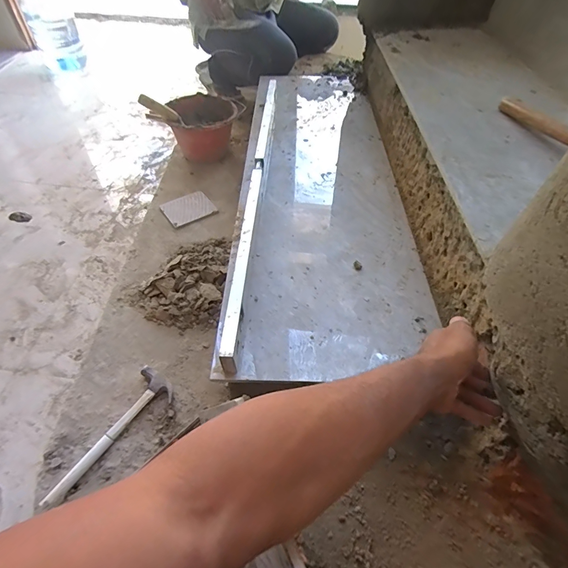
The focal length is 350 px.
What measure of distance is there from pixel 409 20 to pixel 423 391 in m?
1.189

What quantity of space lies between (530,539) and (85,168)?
1767 mm

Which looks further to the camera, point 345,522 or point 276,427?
point 345,522

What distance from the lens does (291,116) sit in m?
1.068

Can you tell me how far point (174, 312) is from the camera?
830 millimetres

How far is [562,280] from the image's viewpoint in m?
0.296

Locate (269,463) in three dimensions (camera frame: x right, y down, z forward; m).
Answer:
(-0.010, 0.125, 0.246)

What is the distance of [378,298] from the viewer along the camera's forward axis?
621mm

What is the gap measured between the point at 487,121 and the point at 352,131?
39.6 centimetres

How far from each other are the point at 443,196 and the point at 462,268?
0.157 metres

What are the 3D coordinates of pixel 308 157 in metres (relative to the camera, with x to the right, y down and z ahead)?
(0.063, -0.324, 0.912)

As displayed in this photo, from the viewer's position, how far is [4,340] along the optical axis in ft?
3.166

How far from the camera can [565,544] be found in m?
0.410

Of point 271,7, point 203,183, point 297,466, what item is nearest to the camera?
point 297,466

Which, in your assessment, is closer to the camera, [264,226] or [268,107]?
[264,226]

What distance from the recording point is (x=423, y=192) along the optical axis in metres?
0.717

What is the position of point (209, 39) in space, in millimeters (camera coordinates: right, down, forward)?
(-289, -939, 1367)

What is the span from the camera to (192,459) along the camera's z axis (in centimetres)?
23.4

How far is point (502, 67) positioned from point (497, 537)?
981 millimetres

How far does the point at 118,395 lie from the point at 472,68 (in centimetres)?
110.8

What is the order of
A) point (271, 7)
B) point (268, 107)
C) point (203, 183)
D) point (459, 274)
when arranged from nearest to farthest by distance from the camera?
1. point (459, 274)
2. point (268, 107)
3. point (203, 183)
4. point (271, 7)

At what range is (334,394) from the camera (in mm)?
297

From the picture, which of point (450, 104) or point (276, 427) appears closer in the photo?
point (276, 427)
